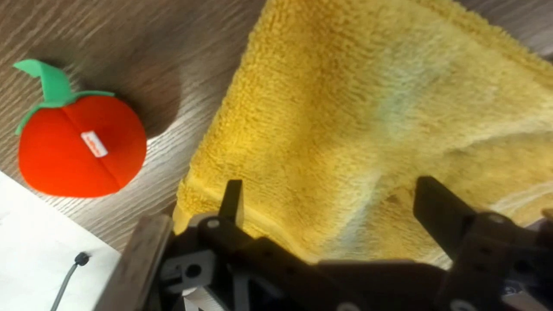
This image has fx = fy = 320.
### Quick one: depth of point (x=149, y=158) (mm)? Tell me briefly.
The camera sees point (x=149, y=158) at a depth of 196 millimetres.

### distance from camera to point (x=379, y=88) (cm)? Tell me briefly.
Point (x=379, y=88) appears at a camera distance of 13.5 centimetres.

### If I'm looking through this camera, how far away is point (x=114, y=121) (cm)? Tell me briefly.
Measured from the camera, point (x=114, y=121) is 14.9 centimetres away.

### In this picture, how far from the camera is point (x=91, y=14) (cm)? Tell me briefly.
From where the picture was taken, point (x=91, y=14) is about 15.0 centimetres away.

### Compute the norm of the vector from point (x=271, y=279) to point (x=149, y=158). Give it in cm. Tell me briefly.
The straight-line distance between point (x=271, y=279) and point (x=149, y=158) is 14.0 centimetres.

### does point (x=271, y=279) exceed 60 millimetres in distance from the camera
yes

